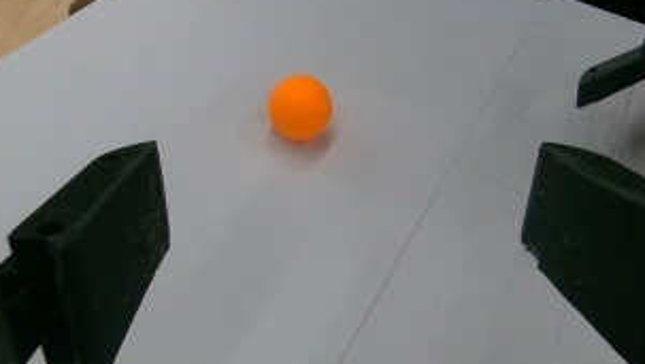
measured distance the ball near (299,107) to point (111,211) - 8.0 inches
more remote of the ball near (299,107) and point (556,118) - Point (556,118)
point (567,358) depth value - 9.2 inches
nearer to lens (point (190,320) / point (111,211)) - Point (111,211)
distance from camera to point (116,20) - 14.0 inches
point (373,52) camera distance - 14.4 inches
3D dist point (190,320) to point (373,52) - 9.6 inches
